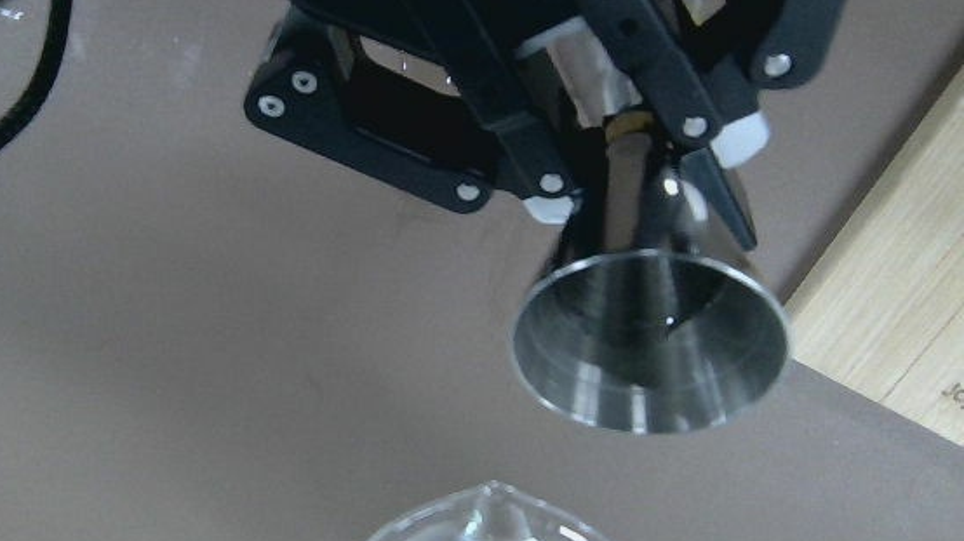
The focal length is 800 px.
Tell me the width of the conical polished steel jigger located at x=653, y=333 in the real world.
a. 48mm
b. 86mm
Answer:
a.
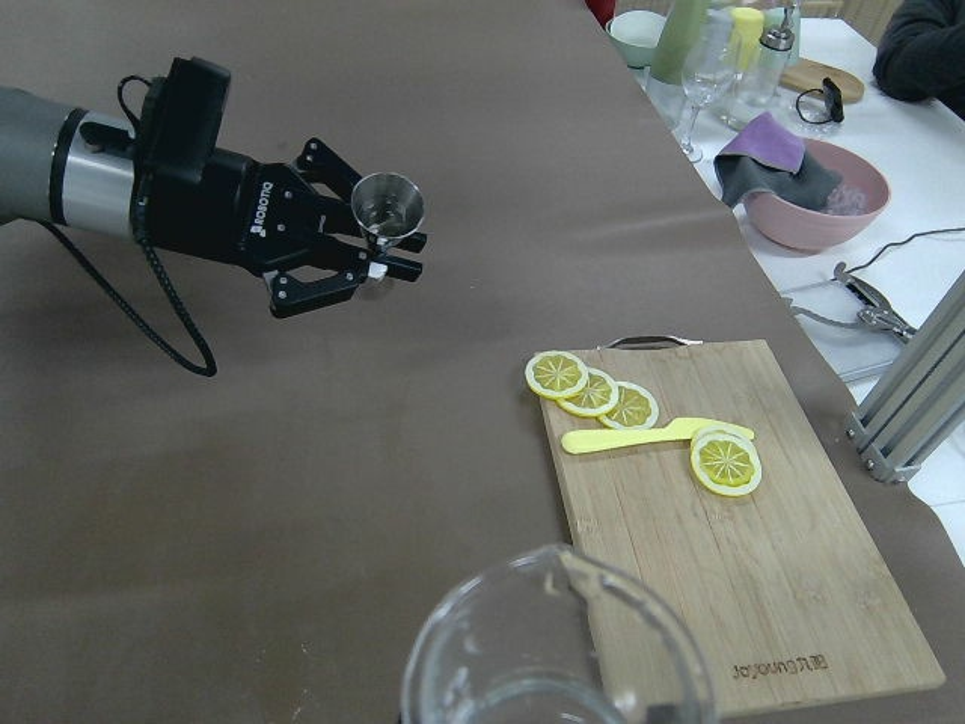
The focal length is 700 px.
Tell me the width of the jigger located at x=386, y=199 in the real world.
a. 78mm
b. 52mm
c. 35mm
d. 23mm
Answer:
b.
